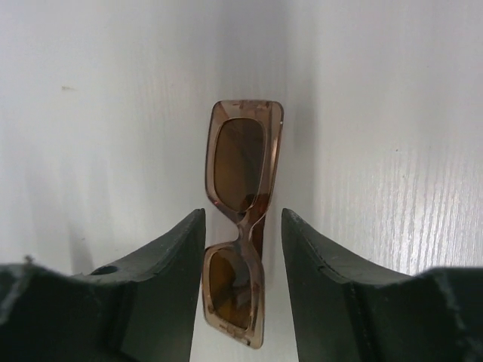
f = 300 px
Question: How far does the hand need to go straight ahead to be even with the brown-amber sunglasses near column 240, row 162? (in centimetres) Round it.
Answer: 3

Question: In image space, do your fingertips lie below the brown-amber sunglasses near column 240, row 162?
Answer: yes

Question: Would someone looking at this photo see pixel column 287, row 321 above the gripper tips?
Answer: no

